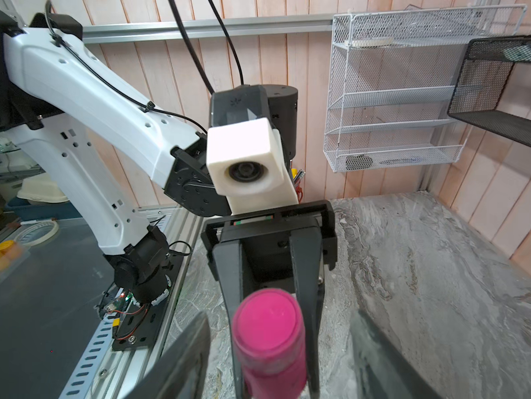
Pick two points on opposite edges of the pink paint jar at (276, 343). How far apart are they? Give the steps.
True size ≈ 2.9 cm
Edge pixels: (233, 345), (305, 342)
Apparent size = sqrt((305 - 233)^2 + (345 - 342)^2) = 72 px
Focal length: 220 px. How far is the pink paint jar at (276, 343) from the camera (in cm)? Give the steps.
Distance from the camera = focal length * true size / apparent size = 220 * 2.9 / 72 = 8.9 cm
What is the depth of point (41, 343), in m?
0.395
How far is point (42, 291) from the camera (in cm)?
48.3
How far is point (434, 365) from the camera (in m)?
0.340
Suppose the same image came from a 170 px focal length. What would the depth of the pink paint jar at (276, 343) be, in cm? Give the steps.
Distance from the camera = focal length * true size / apparent size = 170 * 2.9 / 72 = 6.8 cm
